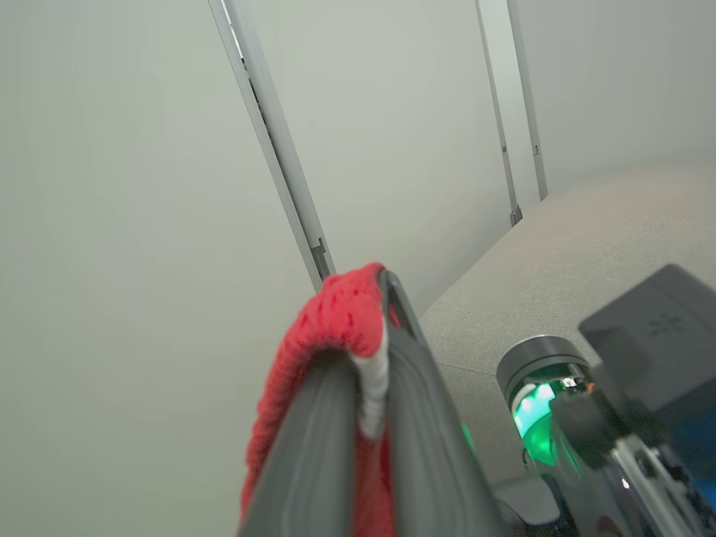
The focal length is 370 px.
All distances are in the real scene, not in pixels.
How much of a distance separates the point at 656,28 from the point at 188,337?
1384 millimetres

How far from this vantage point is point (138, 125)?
0.535 m

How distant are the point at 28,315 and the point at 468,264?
114.4cm

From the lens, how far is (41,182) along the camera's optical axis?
456 mm

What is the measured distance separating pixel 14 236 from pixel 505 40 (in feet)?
4.707

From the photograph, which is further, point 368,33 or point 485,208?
point 485,208

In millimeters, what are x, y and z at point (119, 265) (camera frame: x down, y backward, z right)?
(-4, -519, -333)

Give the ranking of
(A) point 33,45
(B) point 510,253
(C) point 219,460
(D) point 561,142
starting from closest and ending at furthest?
(A) point 33,45, (C) point 219,460, (B) point 510,253, (D) point 561,142

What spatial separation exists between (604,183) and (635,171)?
0.375ft

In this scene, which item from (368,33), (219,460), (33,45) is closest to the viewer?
(33,45)

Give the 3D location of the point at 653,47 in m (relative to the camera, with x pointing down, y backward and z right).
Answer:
(-0.629, -0.939, 0.838)

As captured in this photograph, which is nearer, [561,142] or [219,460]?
[219,460]

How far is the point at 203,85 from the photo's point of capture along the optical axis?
604 mm

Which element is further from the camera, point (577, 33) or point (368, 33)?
point (577, 33)

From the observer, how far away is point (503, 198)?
1.496m

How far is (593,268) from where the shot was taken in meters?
0.573

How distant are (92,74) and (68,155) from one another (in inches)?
4.69

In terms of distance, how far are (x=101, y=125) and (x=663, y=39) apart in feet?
4.419

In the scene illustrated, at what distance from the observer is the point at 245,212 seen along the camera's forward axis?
0.661 meters

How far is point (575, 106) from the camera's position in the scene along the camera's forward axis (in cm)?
115.8

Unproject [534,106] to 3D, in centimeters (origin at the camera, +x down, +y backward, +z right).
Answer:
(-58.3, -124.8, 63.0)

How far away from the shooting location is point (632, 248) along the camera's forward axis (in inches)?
23.17

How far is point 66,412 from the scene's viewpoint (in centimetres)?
47.4
